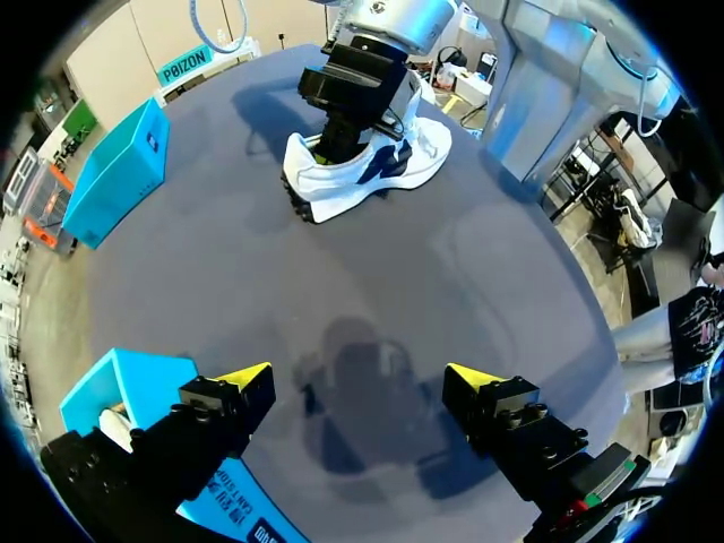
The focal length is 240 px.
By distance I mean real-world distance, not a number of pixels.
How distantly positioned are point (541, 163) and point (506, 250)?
1.833ft

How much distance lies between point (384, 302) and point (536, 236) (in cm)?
30.0

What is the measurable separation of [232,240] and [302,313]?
162 mm

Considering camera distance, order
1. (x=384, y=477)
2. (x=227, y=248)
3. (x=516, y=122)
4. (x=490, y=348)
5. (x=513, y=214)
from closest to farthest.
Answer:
(x=384, y=477) → (x=490, y=348) → (x=227, y=248) → (x=513, y=214) → (x=516, y=122)

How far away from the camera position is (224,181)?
364mm

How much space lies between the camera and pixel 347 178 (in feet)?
0.913

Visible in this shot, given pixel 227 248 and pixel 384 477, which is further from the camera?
pixel 227 248

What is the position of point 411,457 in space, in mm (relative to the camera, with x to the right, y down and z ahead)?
(63, 222, 229)

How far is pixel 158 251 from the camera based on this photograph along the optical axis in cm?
31.7

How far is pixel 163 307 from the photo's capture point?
0.934 ft

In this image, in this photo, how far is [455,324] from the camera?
0.286 meters

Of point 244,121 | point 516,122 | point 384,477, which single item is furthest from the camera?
point 516,122

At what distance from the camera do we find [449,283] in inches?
11.94

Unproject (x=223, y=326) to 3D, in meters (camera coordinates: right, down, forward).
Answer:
(-0.184, 0.066, 0.280)

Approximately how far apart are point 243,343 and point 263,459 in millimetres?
160

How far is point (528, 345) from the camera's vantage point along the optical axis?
0.895 feet

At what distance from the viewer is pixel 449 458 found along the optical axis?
22.5cm

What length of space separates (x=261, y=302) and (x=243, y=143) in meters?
0.351

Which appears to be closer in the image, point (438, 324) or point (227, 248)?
point (438, 324)

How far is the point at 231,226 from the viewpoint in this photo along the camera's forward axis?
0.331 meters

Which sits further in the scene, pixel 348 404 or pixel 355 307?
pixel 355 307

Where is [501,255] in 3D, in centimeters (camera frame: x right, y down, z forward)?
(21.6, -3.4, 31.8)
